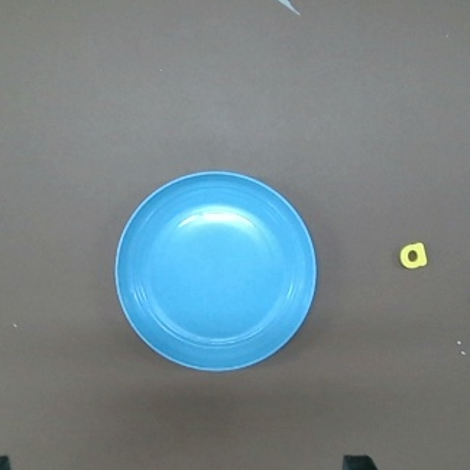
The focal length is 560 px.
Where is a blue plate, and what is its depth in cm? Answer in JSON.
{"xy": [217, 274], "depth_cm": 57.0}
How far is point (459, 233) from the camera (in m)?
0.565
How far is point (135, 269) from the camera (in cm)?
56.5
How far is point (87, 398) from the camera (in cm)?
59.3
